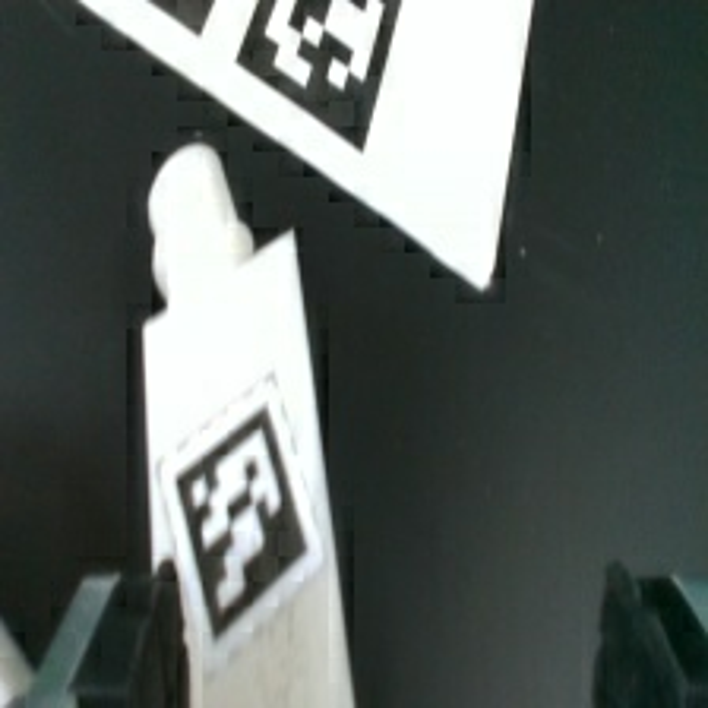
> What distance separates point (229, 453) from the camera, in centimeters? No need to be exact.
10 centimeters
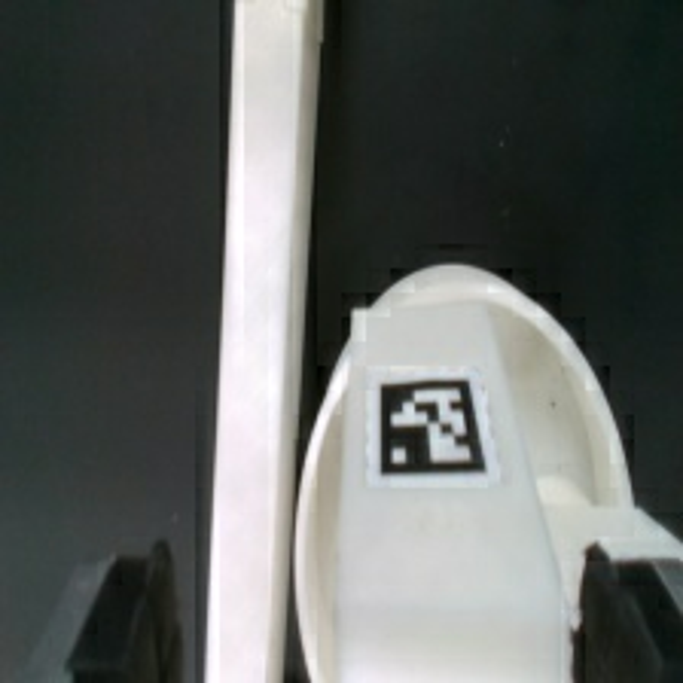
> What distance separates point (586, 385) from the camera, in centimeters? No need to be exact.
14 centimeters
